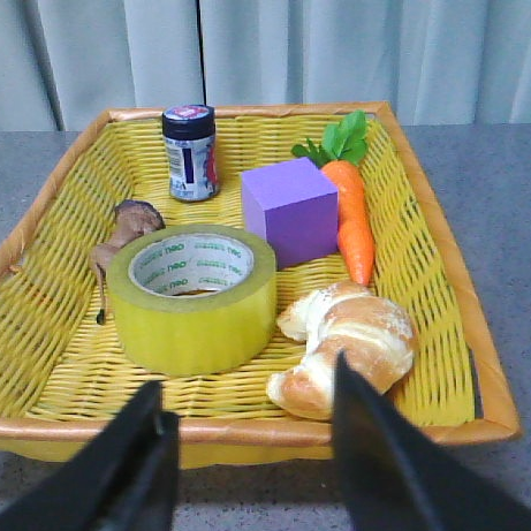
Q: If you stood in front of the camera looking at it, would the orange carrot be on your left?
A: yes
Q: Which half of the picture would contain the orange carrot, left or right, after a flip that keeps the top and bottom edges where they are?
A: left
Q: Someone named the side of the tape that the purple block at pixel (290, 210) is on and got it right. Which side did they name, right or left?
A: right
